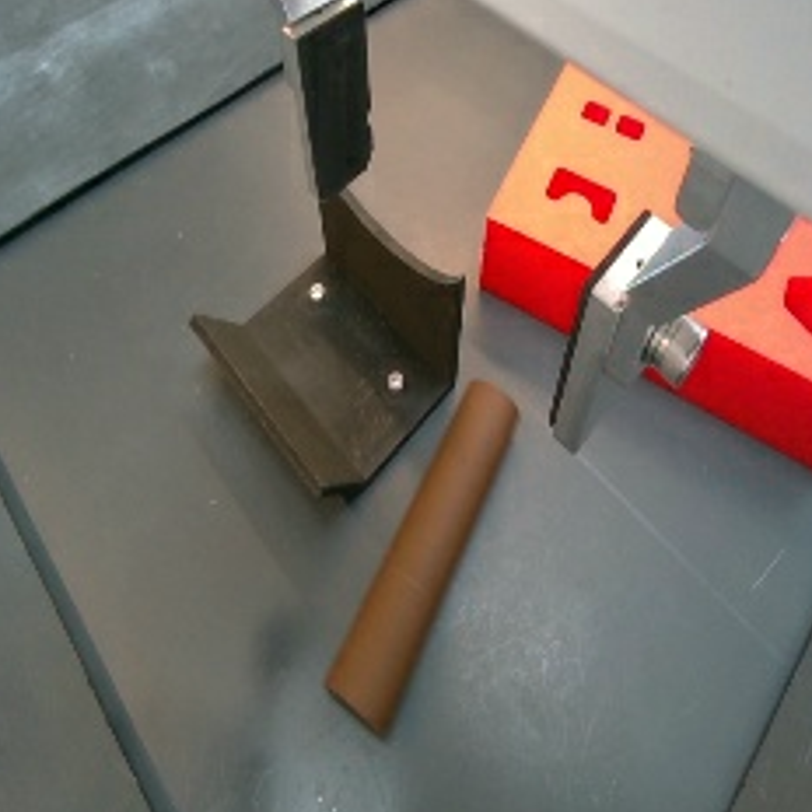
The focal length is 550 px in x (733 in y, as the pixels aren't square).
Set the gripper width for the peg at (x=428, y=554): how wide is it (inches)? Probably around 1.3 in.
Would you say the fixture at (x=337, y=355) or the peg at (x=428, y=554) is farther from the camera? That would be the fixture.
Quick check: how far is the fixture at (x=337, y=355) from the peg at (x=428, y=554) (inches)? 4.7 in
